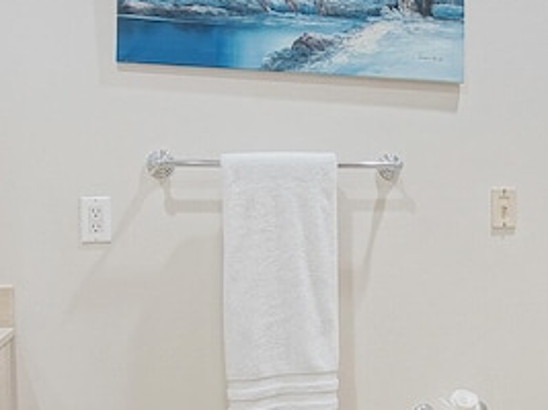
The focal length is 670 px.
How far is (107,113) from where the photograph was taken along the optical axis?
1.76 meters

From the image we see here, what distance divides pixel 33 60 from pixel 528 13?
1373mm

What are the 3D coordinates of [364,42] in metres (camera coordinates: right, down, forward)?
(0.25, -0.45, 1.82)

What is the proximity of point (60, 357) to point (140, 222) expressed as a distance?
0.38 m

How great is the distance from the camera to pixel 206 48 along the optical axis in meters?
1.77

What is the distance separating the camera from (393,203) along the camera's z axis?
1.86 m

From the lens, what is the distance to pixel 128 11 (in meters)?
1.74

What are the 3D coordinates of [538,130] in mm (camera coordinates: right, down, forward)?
(801, -227, 1919)

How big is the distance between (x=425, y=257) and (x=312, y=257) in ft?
1.24

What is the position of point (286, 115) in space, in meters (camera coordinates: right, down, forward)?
(0.04, -0.24, 1.81)

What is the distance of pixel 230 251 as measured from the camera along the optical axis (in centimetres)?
167

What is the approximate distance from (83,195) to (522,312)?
1261 mm

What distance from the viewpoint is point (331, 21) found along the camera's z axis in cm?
181

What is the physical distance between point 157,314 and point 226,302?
0.21 meters

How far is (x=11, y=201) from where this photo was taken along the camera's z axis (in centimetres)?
173

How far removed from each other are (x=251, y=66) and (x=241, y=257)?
51cm

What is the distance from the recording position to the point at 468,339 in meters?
1.88

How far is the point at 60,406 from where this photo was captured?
174cm
